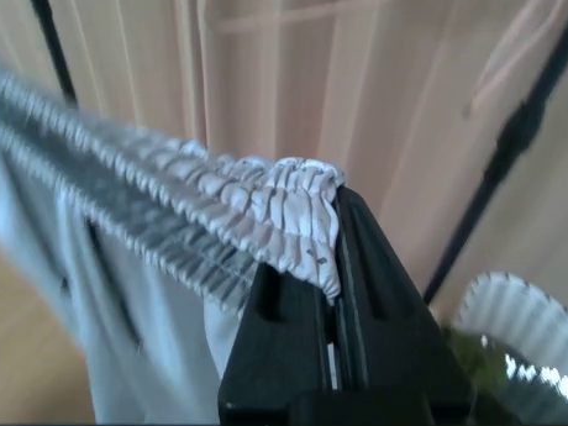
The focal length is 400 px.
(1) Point (268, 132) is how far from the camera? Measure in m. Tell me briefly.
Solution: Looks like 0.928 m.
(2) Is it the case that point (95, 105) is closer to the camera than point (462, 16)? (Y/N)
Solution: N
(3) Please verify whether the lens is less than 0.4 m from point (220, 43). (Y/N)
Solution: N
(4) Between point (243, 42) and point (268, 132), how far is it? Measure in m. Tell me briefly.
Solution: About 0.204 m, straight-line.
(5) ok so point (426, 12) and point (243, 42), which one is further away from the camera in this shot
Tell me briefly.
Solution: It would be point (243, 42).
